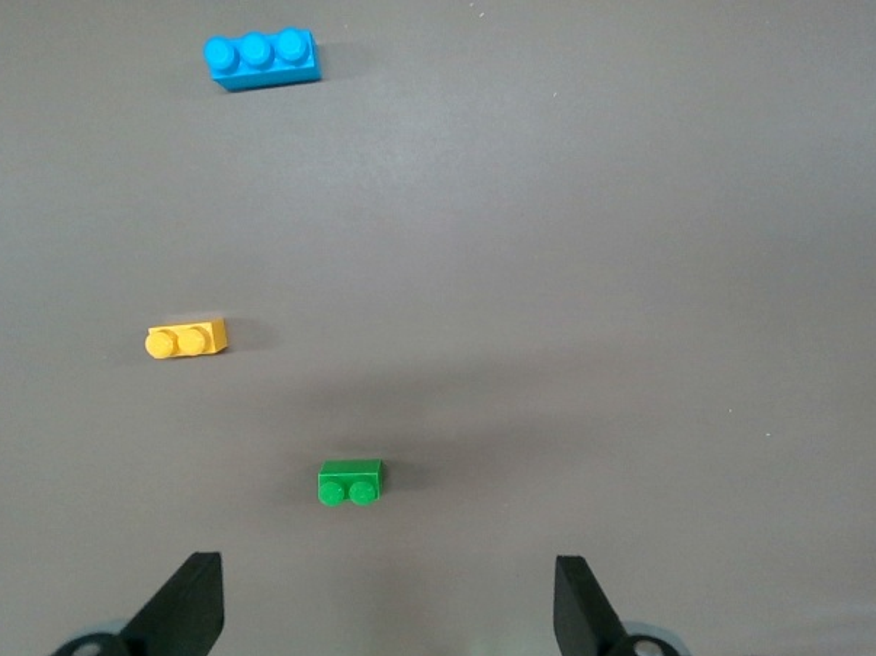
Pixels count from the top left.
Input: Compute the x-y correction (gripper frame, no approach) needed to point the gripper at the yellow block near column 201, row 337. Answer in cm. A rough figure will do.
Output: 21 cm to the left; 5 cm up.
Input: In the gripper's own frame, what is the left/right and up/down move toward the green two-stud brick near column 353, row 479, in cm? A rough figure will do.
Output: 7 cm to the left; 10 cm down.
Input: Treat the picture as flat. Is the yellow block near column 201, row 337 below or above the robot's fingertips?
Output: Above.
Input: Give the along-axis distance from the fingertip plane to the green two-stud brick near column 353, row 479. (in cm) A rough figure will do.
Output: Around 40 cm.
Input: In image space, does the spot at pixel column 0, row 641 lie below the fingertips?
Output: Yes.
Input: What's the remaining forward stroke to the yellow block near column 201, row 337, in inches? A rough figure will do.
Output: Around 15 in.
